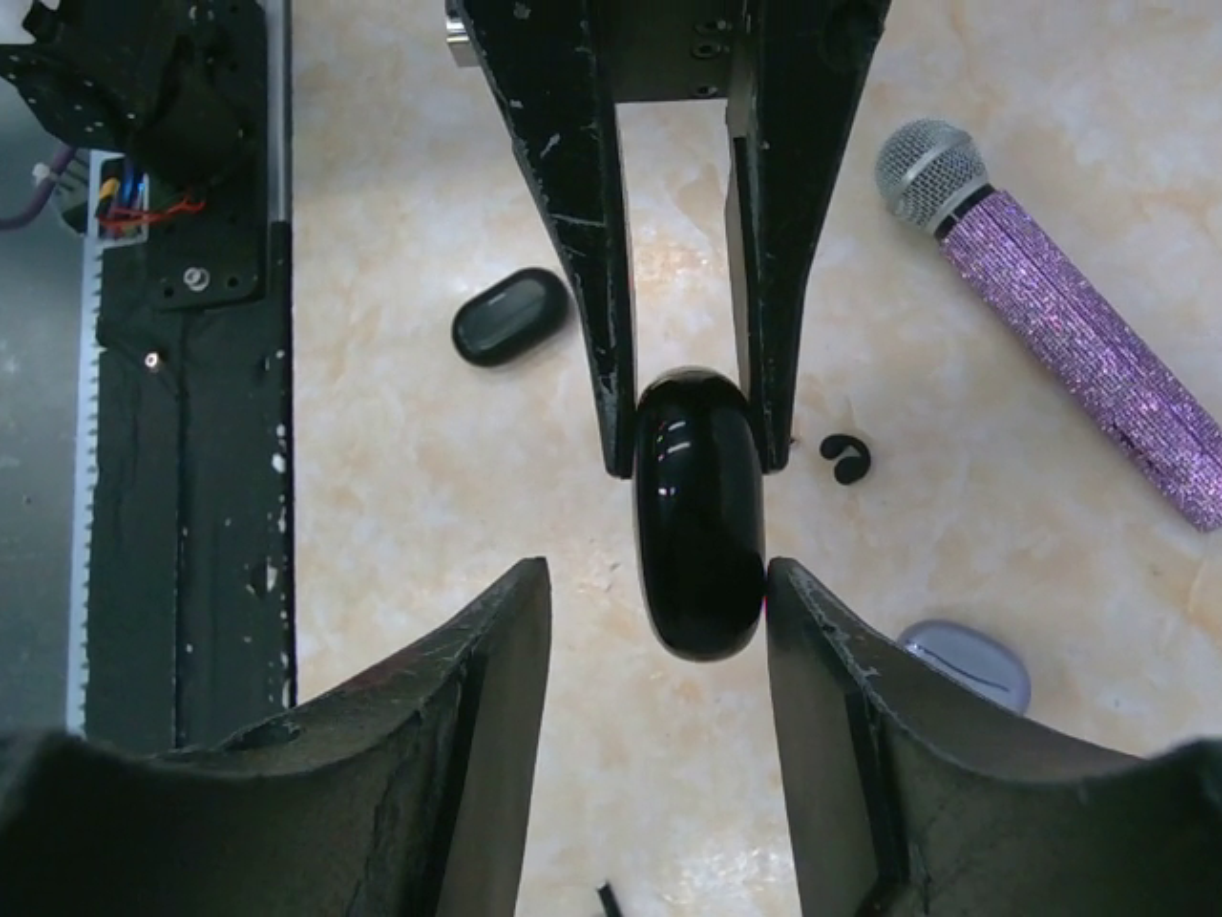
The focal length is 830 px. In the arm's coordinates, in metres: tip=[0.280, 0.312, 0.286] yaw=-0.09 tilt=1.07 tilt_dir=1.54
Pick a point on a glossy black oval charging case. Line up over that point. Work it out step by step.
Glossy black oval charging case: pixel (699, 476)
Going straight down, the gripper lands at: (658, 578)
Offset right in the picture ≈ 0.009 m
Offset up in the picture ≈ 0.016 m
Picture right, in the arm's axes = (cos(yaw), sin(yaw)) = (cos(-0.09), sin(-0.09)) = (0.996, -0.090)
Picture up, in the arm's axes = (-sin(yaw), cos(yaw)) = (0.090, 0.996)
Move = offset right · picture right + offset up · picture up = 0.009 · (0.996, -0.090) + 0.016 · (0.090, 0.996) = (0.010, 0.015) m
New position = tip + move = (0.280, 0.312) + (0.010, 0.015) = (0.290, 0.327) m
Length of the move = √(0.010² + 0.015²) = 0.018 m
Lined up to begin with (within 0.02 m)? 0.018 < 0.02, so yes
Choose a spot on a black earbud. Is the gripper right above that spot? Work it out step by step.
Black earbud: pixel (844, 447)
Going straight down, the gripper lands at: (658, 578)
Offset right in the picture ≈ 0.062 m
Offset up in the picture ≈ 0.080 m
Picture right, in the arm's axes = (cos(yaw), sin(yaw)) = (cos(-0.09), sin(-0.09)) = (0.996, -0.090)
Picture up, in the arm's axes = (-sin(yaw), cos(yaw)) = (0.090, 0.996)
Move = offset right · picture right + offset up · picture up = 0.062 · (0.996, -0.090) + 0.080 · (0.090, 0.996) = (0.069, 0.074) m
New position = tip + move = (0.280, 0.312) + (0.069, 0.074) = (0.349, 0.386) m
Length of the move = √(0.069² + 0.074²) = 0.101 m
Lined up (within 0.02 m)? 0.101 ≥ 0.02, so no
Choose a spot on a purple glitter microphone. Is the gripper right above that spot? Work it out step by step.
Purple glitter microphone: pixel (1014, 266)
Going straight down, the gripper lands at: (658, 578)
Offset right in the picture ≈ 0.139 m
Offset up in the picture ≈ 0.156 m
Picture right, in the arm's axes = (cos(yaw), sin(yaw)) = (cos(-0.09), sin(-0.09)) = (0.996, -0.090)
Picture up, in the arm's axes = (-sin(yaw), cos(yaw)) = (0.090, 0.996)
Move = offset right · picture right + offset up · picture up = 0.139 · (0.996, -0.090) + 0.156 · (0.090, 0.996) = (0.152, 0.143) m
New position = tip + move = (0.280, 0.312) + (0.152, 0.143) = (0.432, 0.455) m
Length of the move = √(0.152² + 0.143²) = 0.209 m
Lined up (within 0.02 m)? 0.209 ≥ 0.02, so no
